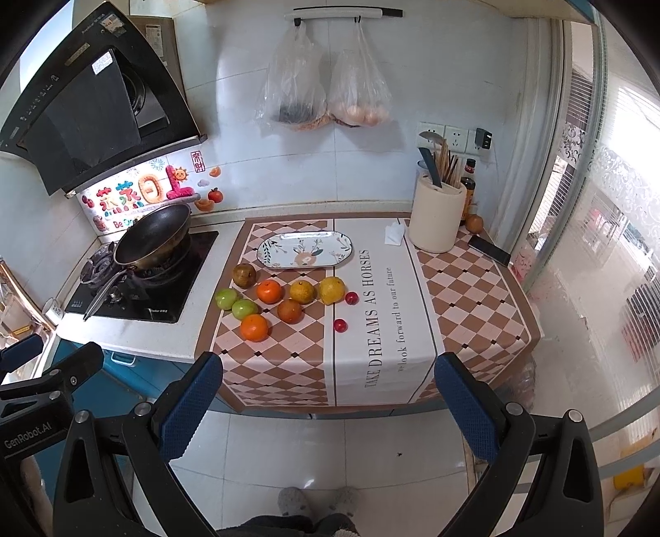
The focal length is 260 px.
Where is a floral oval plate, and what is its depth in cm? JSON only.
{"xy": [314, 248], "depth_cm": 74.9}
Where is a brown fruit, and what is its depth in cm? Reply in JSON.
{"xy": [243, 274], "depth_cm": 63.0}
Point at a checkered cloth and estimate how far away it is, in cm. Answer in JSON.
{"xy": [479, 319], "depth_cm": 55.2}
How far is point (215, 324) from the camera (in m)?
0.589
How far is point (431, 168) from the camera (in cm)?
59.8
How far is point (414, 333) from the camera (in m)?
0.547
